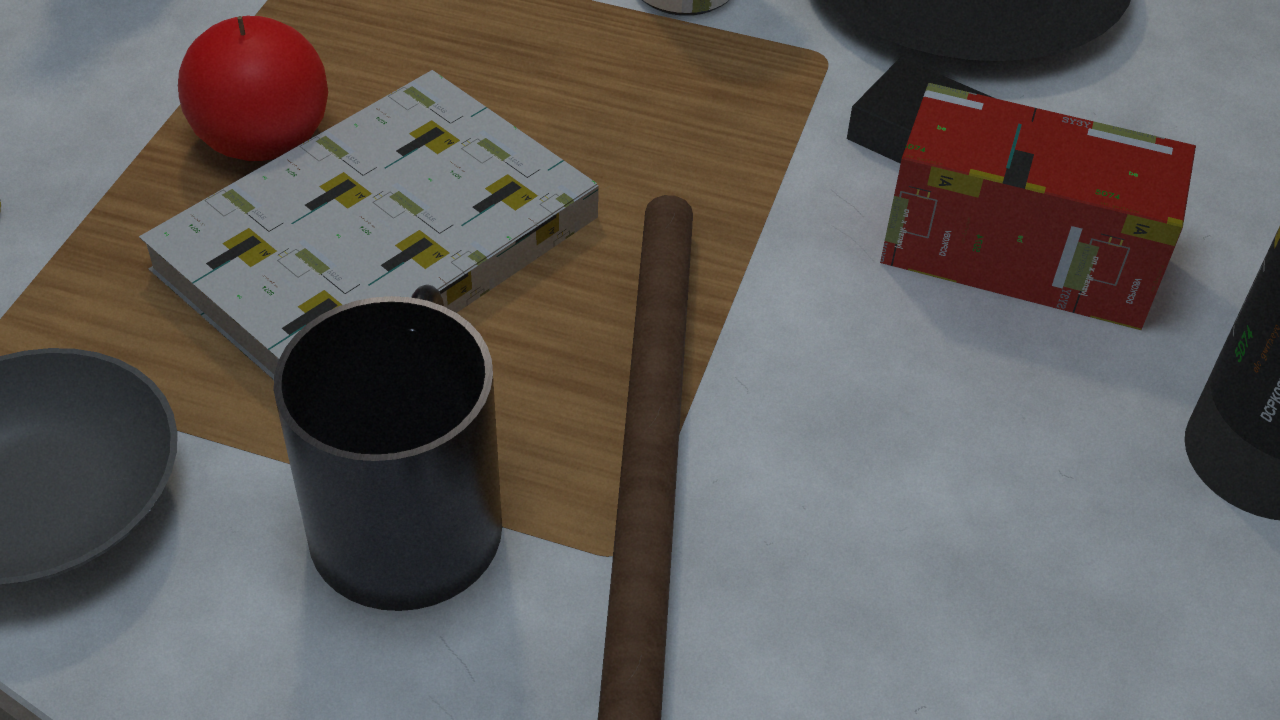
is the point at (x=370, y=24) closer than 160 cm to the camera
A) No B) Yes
B

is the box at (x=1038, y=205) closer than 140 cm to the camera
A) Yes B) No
A

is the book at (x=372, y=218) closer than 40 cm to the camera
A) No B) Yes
A

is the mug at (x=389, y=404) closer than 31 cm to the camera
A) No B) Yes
A

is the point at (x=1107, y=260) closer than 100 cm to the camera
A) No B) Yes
B

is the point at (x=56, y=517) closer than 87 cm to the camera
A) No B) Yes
B

